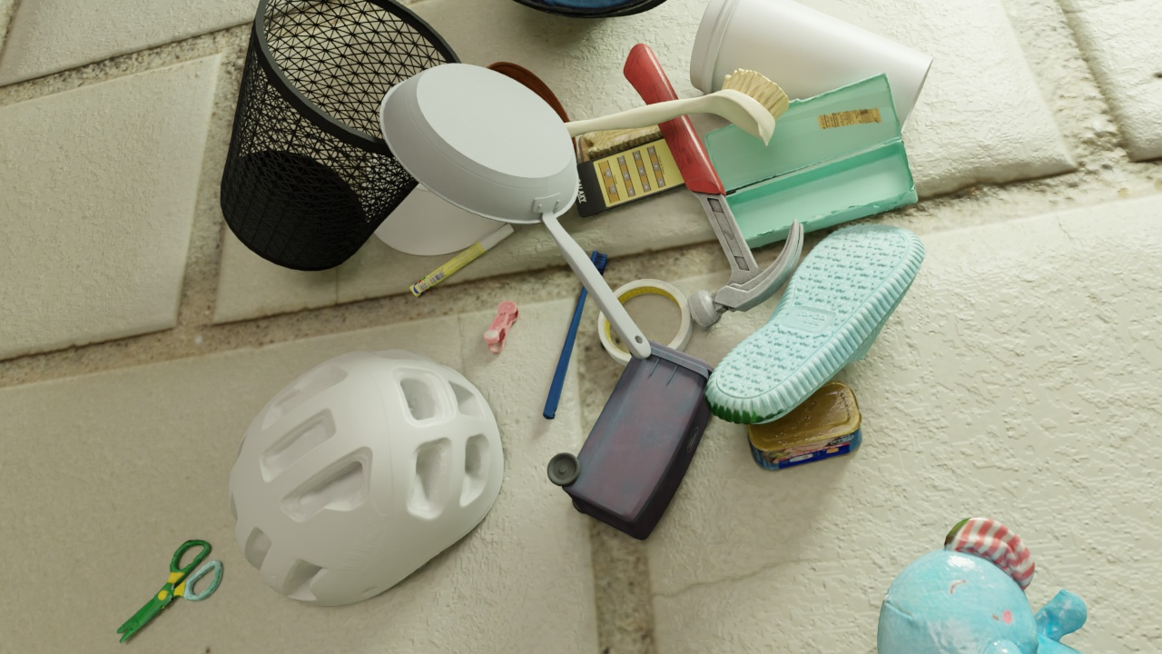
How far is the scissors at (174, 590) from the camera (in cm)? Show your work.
Edges: (200, 539), (123, 642)
Physical span across the line of sight ≈ 13.2 cm
Span in the image = √((200 − 123)² + (642 − 539)²) = 129 px
Focal length ≈ 830 px
Depth = focal length × physical span / span in the image = 830 × 13.2 / 129 = 84.9 cm
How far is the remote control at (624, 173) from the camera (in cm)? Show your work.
Edges: (576, 208), (681, 175)
Physical span across the line of sight ≈ 12.0 cm
Span in the image = √((681 − 576)² + (208 − 175)²) = 110 px
Depth = focal length × physical span / span in the image = 830 × 12.0 / 110 = 90.5 cm
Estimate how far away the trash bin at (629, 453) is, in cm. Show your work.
Edges: (682, 353), (589, 515)
Physical span across the line of sight ≈ 16.9 cm
Span in the image = √((682 − 589)² + (515 − 353)²) = 187 px
Depth = focal length × physical span / span in the image = 830 × 16.9 / 187 = 75.0 cm
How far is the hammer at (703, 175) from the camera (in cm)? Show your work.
Edges: (639, 44), (716, 323)
Physical span across the line of sight ≈ 29.4 cm
Span in the image = √((716 − 639)² + (323 − 44)²) = 289 px
Depth = focal length × physical span / span in the image = 830 × 29.4 / 289 = 84.4 cm
